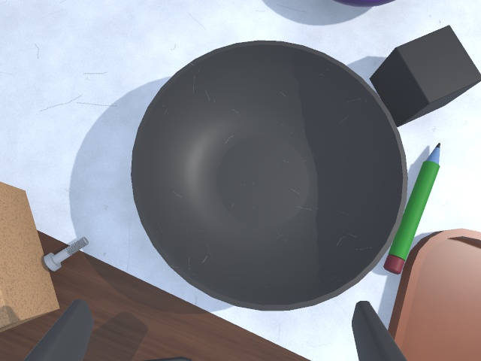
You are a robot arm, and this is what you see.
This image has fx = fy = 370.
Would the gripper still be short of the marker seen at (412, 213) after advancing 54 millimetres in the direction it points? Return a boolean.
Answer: True
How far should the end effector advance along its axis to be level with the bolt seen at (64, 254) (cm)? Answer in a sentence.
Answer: The forward distance from the fingertips along the gripper's axis to the bolt seen at (64, 254) is 7.3 centimetres.
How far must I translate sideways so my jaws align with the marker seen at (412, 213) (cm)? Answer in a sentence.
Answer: The TCP must translate sideways to align with the marker seen at (412, 213), by 12.4 centimetres to the right.
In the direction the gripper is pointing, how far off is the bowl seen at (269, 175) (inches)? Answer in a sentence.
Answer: Counting only the direction the gripper points, the bowl seen at (269, 175) is ahead of the jaw tips by 4.8 inches.
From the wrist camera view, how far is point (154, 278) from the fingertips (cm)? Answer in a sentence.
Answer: From the end effector fingertips to point (154, 278) it is 10.7 centimetres.
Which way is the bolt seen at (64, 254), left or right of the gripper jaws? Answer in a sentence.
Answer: In the photo, the bolt seen at (64, 254) is found to the left of the gripper.
